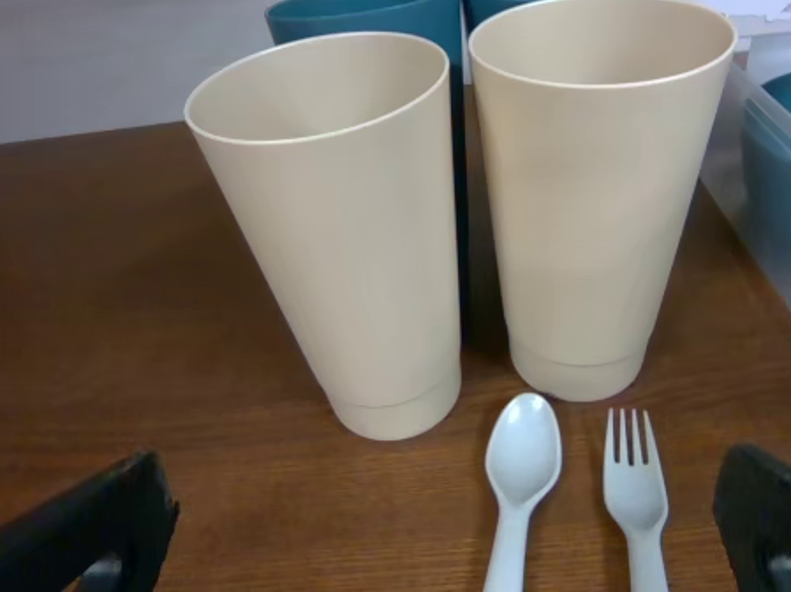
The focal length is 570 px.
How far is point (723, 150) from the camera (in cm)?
32.6
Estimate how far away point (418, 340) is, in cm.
23.5
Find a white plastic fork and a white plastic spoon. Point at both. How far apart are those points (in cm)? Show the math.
White plastic fork: at (633, 476), depth ≈ 24.5 cm
White plastic spoon: at (524, 450), depth ≈ 25.7 cm
Offset in the image plane ≈ 4.6 cm
Depth offset = 25.7 - 24.5 = 1.2 cm
Straight-line distance = √(offset in the image plane² + depth offset²) = √(4.6² + 1.2²) = 4.8 cm
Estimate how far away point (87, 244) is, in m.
0.444
